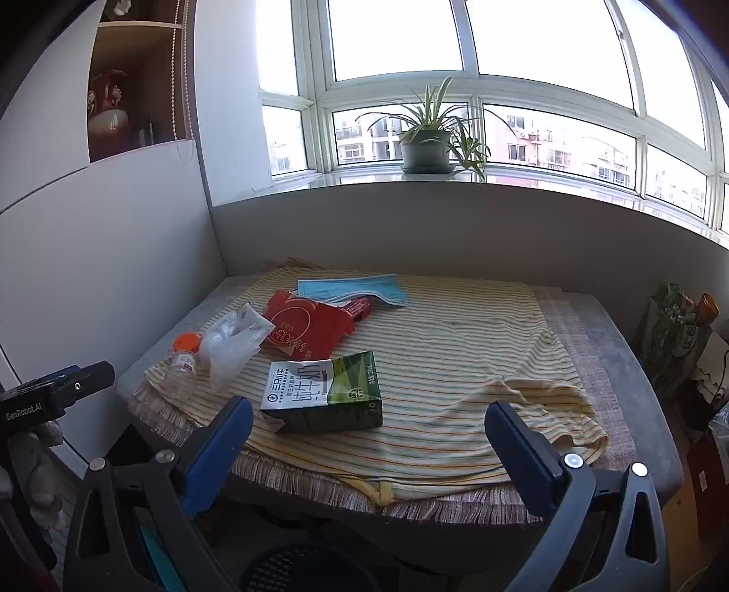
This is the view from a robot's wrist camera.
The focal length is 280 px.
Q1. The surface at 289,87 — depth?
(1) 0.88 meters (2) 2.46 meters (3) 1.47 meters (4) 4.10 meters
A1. (1) 0.88 meters

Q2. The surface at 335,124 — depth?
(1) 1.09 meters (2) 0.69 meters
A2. (1) 1.09 meters

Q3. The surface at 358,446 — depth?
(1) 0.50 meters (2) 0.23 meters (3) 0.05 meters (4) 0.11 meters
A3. (2) 0.23 meters

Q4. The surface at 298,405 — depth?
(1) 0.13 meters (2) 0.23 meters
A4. (2) 0.23 meters

